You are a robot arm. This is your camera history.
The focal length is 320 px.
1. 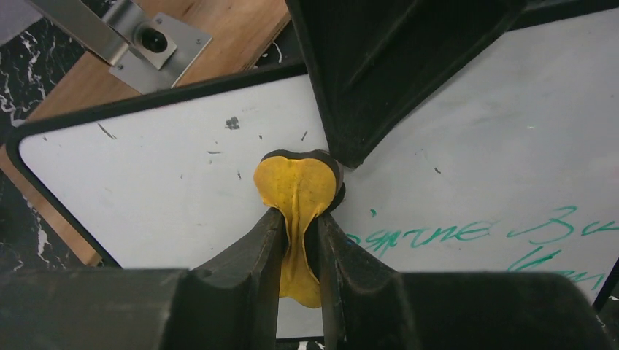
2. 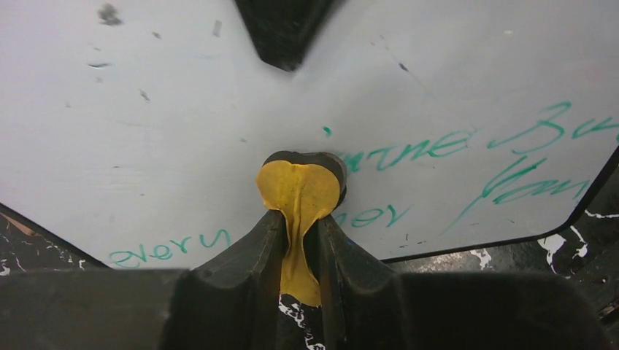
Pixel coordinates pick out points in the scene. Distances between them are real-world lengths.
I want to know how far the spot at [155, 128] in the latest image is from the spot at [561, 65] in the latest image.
Approximately 15.0cm.

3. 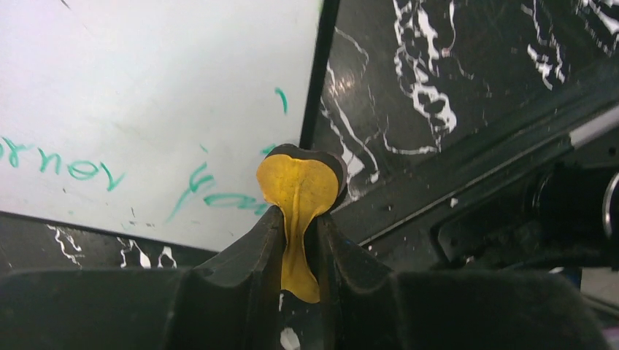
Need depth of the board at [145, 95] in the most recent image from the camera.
Somewhere near 13.6cm.

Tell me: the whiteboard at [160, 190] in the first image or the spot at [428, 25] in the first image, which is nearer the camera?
The spot at [428, 25] in the first image is closer to the camera.

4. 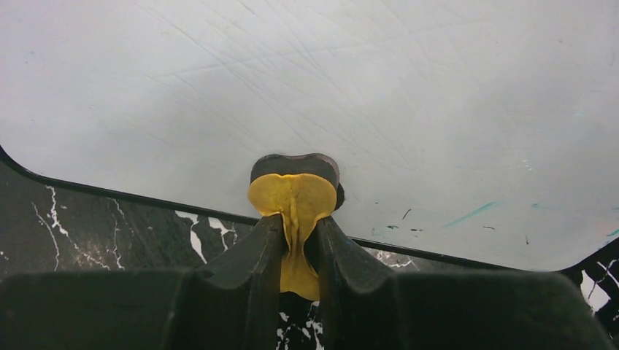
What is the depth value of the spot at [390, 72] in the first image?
Approximately 10.4cm.

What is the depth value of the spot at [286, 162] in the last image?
Roughly 13.3cm from the viewpoint.

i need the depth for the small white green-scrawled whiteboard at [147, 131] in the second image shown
Somewhere near 12.4cm.

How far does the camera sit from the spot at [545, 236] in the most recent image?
Around 16.9cm.

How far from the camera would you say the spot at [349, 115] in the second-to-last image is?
I'd say 23.3cm.

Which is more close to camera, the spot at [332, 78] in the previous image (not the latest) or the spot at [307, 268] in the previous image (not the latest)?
The spot at [307, 268] in the previous image (not the latest), I think.

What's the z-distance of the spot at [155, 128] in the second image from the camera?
Depth: 12.3cm.

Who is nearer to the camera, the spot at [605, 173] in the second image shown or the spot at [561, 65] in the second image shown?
The spot at [561, 65] in the second image shown is nearer.

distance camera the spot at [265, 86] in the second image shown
Looks like 11.1cm.

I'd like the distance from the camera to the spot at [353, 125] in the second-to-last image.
About 23.3cm.

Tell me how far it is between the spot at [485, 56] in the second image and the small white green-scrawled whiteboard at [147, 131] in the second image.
roughly 12.6cm

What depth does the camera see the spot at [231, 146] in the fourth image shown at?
Looks like 16.6cm.

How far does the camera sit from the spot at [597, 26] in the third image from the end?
Roughly 9.9cm from the viewpoint.

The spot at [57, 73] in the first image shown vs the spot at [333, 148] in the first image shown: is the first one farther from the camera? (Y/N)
Y.

